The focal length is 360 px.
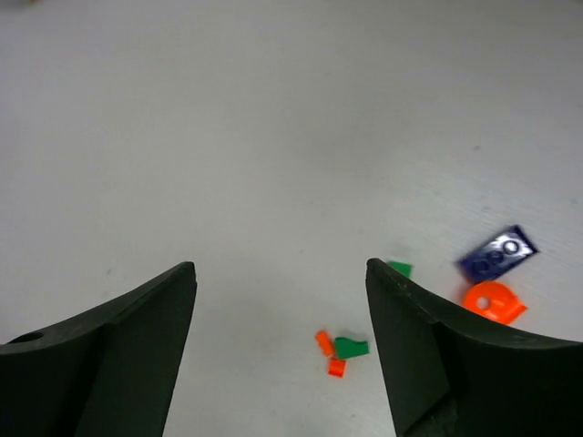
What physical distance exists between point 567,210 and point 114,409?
1.279 feet

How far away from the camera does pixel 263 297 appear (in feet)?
1.278

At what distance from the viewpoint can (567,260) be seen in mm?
327

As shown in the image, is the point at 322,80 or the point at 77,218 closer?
the point at 322,80

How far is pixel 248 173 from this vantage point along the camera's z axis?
405 mm

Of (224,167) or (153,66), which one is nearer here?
(224,167)

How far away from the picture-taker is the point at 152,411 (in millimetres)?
102

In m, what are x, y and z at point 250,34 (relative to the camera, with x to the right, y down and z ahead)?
(-0.050, -0.220, 0.420)

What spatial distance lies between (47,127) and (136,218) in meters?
0.191

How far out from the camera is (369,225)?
0.370m

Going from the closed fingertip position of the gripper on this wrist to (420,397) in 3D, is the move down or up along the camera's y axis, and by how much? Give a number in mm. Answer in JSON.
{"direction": "down", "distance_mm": 24}

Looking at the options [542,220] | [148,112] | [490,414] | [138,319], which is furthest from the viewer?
[148,112]

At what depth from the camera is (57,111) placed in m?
0.476

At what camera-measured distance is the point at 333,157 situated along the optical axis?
38.5cm

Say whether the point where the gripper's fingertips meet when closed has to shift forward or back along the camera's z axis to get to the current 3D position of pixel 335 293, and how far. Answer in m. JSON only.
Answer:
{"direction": "forward", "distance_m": 0.223}

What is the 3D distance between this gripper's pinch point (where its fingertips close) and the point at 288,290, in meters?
0.241

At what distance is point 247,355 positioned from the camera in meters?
0.388

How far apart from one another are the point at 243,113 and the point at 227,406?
32.7cm

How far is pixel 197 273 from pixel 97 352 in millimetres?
343

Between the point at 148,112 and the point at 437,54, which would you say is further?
the point at 148,112

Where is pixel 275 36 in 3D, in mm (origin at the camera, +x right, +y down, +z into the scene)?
(-21, -213, 413)

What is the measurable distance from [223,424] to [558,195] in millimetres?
411

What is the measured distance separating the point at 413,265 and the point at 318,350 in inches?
5.14

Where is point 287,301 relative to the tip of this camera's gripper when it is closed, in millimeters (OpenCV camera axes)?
(-1, 67, 234)

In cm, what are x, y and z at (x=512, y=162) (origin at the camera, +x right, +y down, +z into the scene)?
(21.2, -5.7, 34.5)

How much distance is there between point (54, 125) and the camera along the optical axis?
47.6cm

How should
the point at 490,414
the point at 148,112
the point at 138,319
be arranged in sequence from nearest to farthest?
the point at 490,414
the point at 138,319
the point at 148,112
